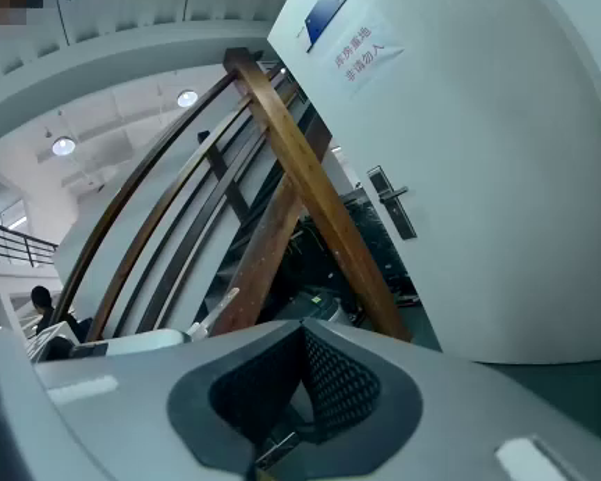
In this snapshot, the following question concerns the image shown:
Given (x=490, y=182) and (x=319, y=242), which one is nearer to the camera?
(x=490, y=182)

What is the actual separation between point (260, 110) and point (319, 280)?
1302 mm

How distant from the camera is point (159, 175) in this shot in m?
1.896

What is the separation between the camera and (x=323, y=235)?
1.260m

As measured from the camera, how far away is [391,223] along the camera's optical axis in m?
0.862

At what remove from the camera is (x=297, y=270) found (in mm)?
1646

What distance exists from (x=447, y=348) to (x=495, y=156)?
1020 millimetres

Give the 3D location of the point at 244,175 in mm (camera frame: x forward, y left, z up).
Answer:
(2415, 684, 774)

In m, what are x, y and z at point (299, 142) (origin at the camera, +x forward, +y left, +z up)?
(1.125, 0.006, 0.561)

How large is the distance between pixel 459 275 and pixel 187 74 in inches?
130.91

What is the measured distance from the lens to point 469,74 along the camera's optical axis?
0.378 m

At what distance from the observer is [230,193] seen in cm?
226.0

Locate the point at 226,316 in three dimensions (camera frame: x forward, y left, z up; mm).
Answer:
(995, 368, -379)

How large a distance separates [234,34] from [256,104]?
1.799 feet

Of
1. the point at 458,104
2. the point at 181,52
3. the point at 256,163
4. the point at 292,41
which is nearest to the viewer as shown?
the point at 458,104

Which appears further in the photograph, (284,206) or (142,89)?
(142,89)

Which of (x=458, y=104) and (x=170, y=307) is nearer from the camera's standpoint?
(x=458, y=104)

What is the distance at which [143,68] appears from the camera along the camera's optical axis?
824 mm

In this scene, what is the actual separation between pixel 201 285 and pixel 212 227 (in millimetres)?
632

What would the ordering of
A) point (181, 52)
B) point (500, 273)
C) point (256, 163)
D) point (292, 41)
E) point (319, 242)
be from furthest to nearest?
point (256, 163), point (319, 242), point (181, 52), point (292, 41), point (500, 273)

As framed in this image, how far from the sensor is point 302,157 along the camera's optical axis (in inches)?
44.01

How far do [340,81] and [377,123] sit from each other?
9.16 inches

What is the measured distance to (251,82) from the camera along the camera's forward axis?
1037mm
